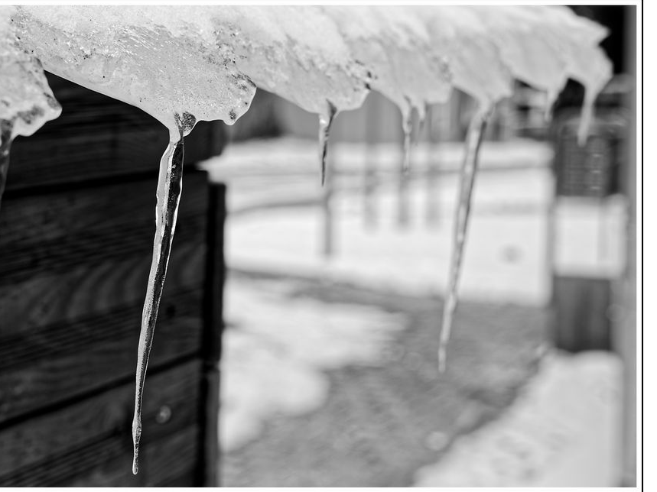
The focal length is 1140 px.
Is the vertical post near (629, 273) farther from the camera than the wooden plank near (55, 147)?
Yes
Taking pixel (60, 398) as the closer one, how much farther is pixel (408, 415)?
1.85 metres
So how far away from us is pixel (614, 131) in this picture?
4.03 metres
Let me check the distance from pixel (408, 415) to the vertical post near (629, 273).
0.97 metres
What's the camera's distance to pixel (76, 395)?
1.80 metres
